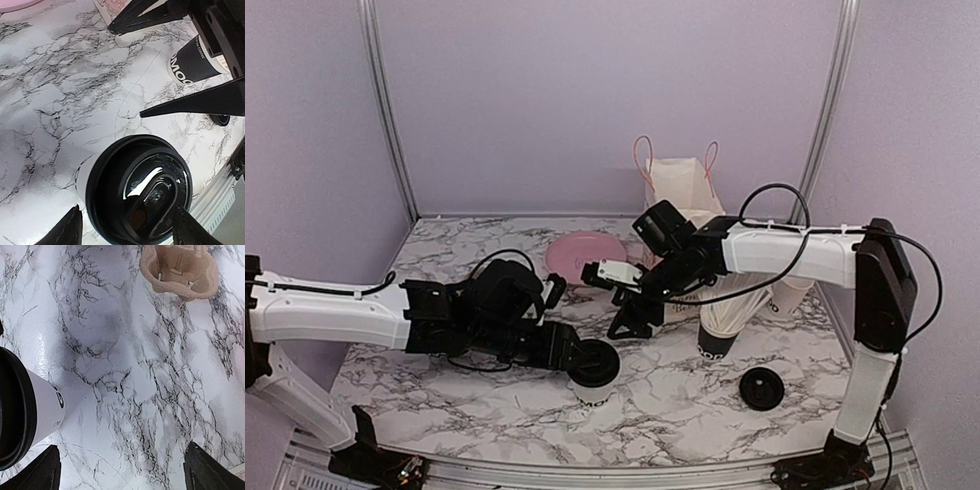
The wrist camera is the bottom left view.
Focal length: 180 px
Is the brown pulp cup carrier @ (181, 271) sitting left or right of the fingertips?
Relative to the end effector, the brown pulp cup carrier @ (181, 271) falls on the right.
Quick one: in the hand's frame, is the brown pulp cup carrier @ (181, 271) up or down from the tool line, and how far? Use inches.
The gripper's vertical error to the brown pulp cup carrier @ (181, 271), expressed in its own frame, is 5 in up.
